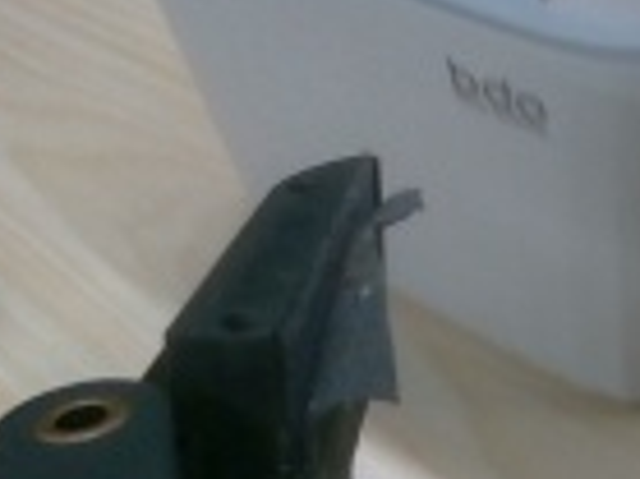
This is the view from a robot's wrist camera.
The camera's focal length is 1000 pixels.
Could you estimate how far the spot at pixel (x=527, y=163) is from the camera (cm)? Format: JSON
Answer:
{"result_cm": 18.0}
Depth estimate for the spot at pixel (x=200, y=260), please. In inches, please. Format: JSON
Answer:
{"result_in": 11.5}
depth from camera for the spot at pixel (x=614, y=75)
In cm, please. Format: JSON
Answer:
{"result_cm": 15.0}
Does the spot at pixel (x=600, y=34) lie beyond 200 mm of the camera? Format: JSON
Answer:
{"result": false}
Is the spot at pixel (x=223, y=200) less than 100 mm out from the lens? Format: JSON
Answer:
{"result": false}
